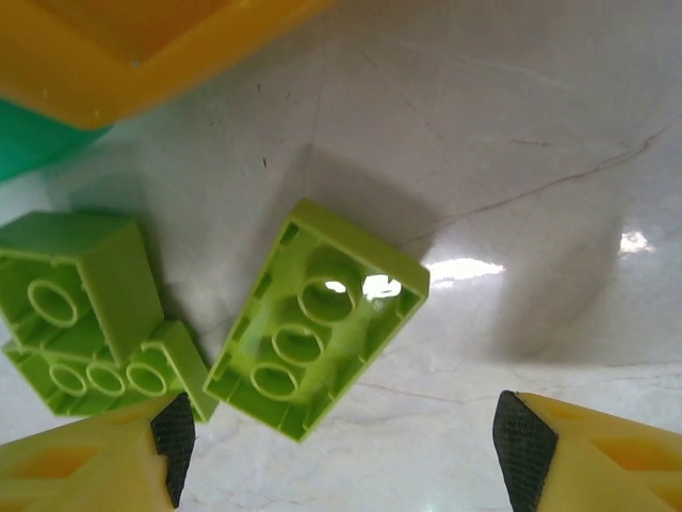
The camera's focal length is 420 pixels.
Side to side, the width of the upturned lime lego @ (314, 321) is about 3.1 centimetres.
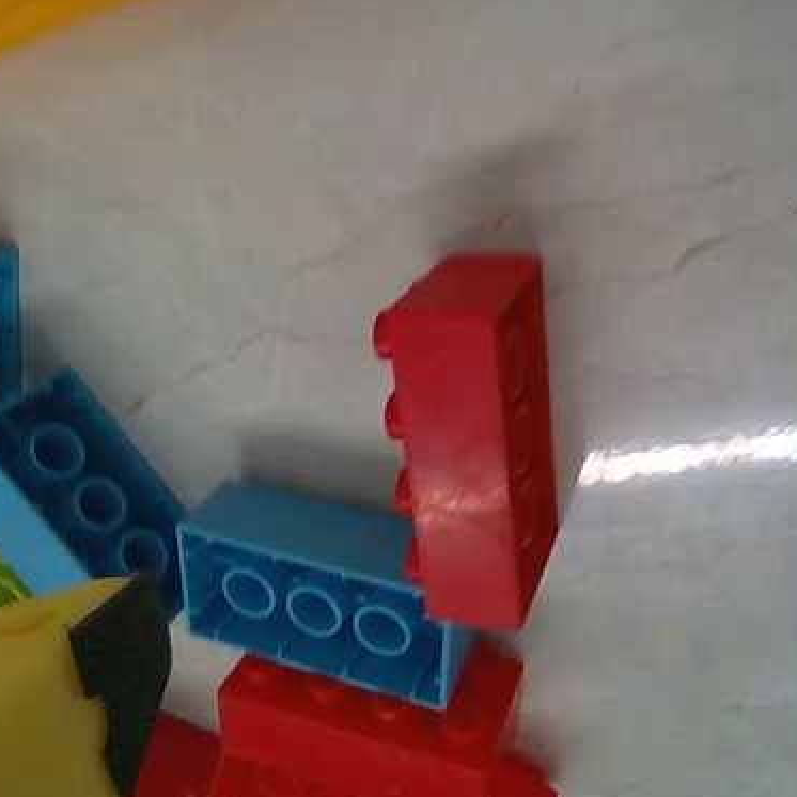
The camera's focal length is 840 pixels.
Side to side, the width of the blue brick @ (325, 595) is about 3.6 centimetres.
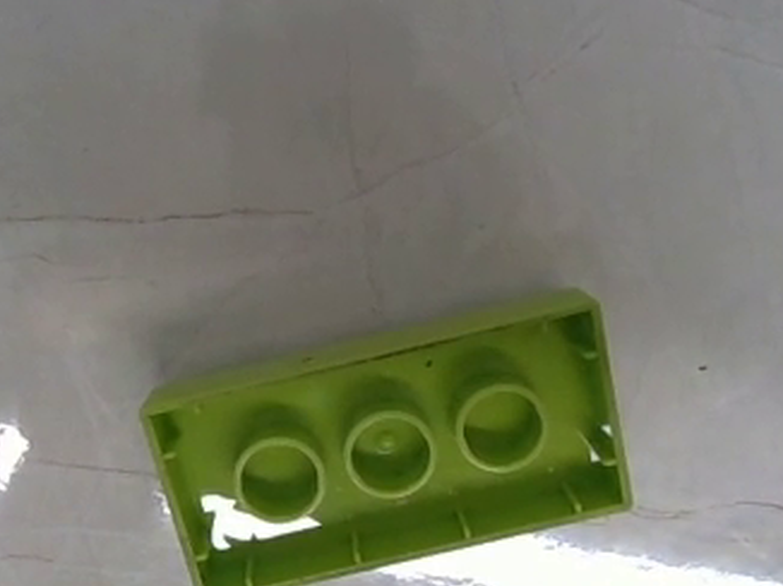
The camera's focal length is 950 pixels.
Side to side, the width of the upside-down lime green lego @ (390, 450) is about 3.2 centimetres.
